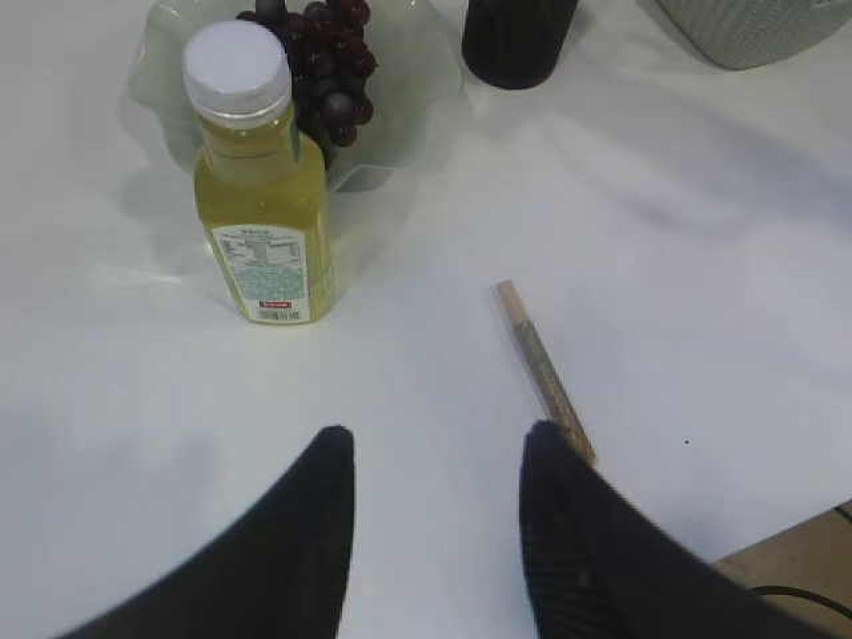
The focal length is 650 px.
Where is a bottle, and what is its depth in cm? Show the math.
Location: (261, 203)
Opposite edges: (195, 178), (323, 166)
Size in pixels = sqrt((323 - 195)**2 + (178 - 166)**2) = 129 px
Actual size ~ 6.0 cm
Distance from the camera = focal length * actual size / size in pixels = 650 * 6.0 / 129 = 30.2 cm
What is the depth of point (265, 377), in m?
0.409
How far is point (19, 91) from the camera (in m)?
0.480
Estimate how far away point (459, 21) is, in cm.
55.1
